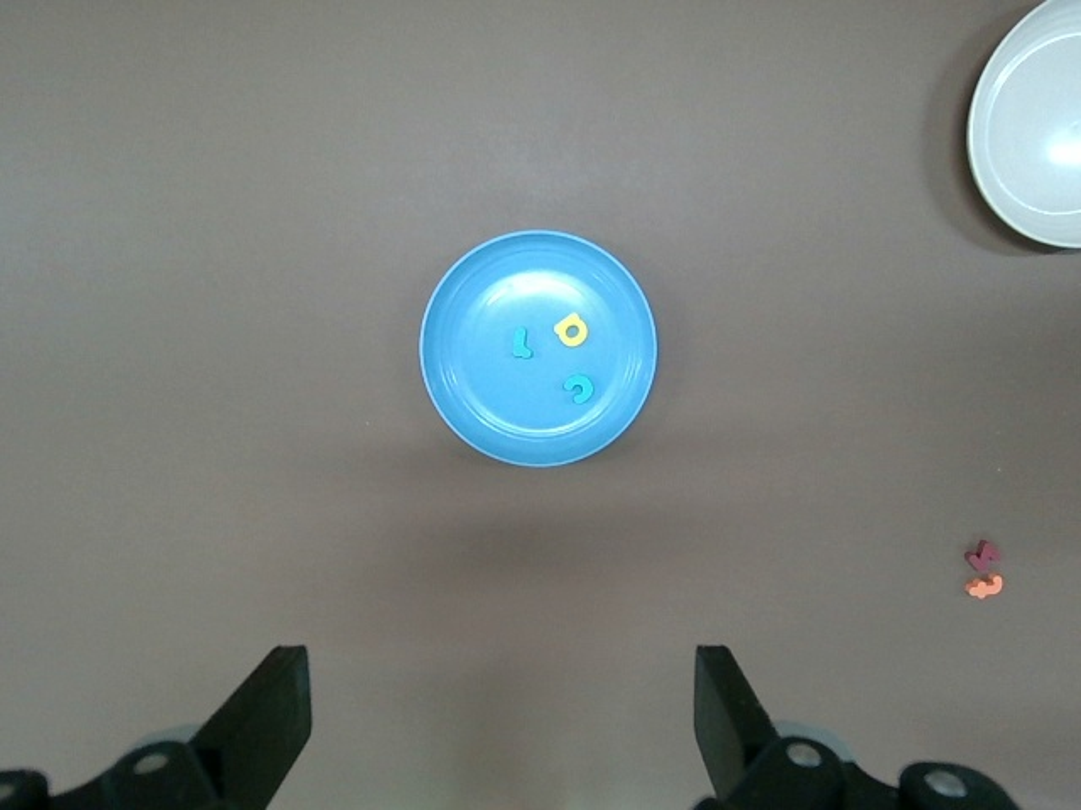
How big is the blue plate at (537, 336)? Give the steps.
Physical size: about 19.8 cm
Edges: (419, 349), (656, 349)
Size in the image = 656 - 419 = 237 px
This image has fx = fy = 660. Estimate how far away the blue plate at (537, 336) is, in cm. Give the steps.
Distance from the camera = focal length * physical size / size in the image = 660 * 19.8 / 237 = 55.1 cm
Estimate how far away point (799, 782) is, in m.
0.097
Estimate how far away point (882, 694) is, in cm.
62.8
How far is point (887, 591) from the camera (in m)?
0.610
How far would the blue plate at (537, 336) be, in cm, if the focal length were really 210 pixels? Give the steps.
Distance from the camera = focal length * physical size / size in the image = 210 * 19.8 / 237 = 17.5 cm
